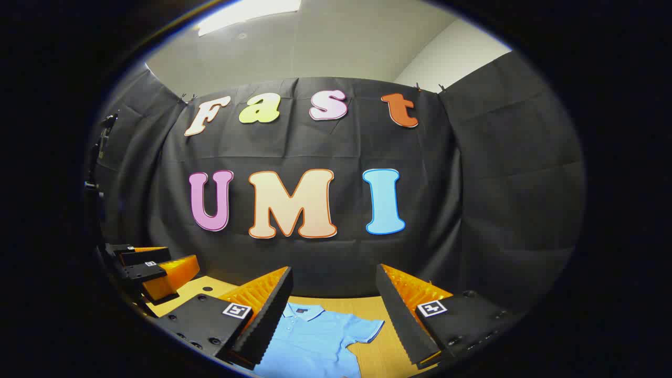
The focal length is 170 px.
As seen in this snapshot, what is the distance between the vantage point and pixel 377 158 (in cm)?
72.6

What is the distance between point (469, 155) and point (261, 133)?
109.0 cm

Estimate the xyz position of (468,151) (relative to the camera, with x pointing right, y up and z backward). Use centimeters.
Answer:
(74.1, 26.3, -69.9)

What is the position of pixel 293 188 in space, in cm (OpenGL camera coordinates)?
(-17.3, 2.3, -66.1)

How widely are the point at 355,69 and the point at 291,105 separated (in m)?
1.86

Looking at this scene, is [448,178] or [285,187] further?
[448,178]

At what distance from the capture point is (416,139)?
76.7 cm

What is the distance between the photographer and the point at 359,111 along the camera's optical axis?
30.90 inches

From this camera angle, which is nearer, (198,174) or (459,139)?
(198,174)

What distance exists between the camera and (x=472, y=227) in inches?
24.33

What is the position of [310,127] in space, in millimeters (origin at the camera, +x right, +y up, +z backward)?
(-125, 356, -742)

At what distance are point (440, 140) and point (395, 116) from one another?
300 millimetres

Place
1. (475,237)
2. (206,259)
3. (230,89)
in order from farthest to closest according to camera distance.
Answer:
(230,89), (475,237), (206,259)

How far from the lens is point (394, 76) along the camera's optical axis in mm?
1919

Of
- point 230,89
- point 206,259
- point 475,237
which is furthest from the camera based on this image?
point 230,89

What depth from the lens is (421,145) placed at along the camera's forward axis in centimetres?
76.0

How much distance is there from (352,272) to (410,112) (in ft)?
3.30

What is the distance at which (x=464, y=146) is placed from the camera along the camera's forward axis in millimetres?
729

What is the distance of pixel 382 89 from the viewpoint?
33.61 inches

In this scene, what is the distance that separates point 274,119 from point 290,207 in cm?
48.8

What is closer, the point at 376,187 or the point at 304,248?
the point at 304,248

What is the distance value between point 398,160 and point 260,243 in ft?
2.42

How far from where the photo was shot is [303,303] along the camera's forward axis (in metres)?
0.55
